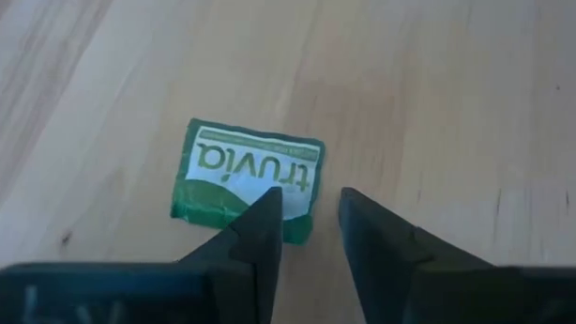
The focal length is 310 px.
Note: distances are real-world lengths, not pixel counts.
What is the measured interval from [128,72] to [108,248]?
0.07 metres

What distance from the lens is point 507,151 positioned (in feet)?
0.37

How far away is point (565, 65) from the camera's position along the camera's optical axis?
0.405ft

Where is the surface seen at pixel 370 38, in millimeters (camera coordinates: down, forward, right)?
(-52, 127, 34)

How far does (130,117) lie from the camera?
0.12m

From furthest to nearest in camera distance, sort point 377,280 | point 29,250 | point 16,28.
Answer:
1. point 16,28
2. point 29,250
3. point 377,280

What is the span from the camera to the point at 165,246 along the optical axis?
0.10 m

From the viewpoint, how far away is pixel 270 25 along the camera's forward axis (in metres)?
0.13

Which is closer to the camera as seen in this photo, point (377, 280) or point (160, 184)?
point (377, 280)

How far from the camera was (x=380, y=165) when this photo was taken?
11.1 centimetres

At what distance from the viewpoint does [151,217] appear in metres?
0.10

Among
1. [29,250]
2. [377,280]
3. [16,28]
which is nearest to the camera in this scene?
[377,280]

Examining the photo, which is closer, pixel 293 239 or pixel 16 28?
pixel 293 239

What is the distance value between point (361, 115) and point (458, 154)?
0.124 feet

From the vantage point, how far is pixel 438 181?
0.11 meters

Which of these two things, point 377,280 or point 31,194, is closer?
point 377,280

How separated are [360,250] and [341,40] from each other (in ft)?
0.28

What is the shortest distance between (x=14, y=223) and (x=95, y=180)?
0.03 m

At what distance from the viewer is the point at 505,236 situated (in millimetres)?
104

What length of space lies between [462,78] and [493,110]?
0.02m

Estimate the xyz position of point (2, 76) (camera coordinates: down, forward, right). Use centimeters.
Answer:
(-3.4, 11.9, -11.5)

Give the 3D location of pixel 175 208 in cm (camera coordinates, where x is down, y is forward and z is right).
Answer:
(1.6, 10.4, -3.8)

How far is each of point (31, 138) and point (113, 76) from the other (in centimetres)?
3.8
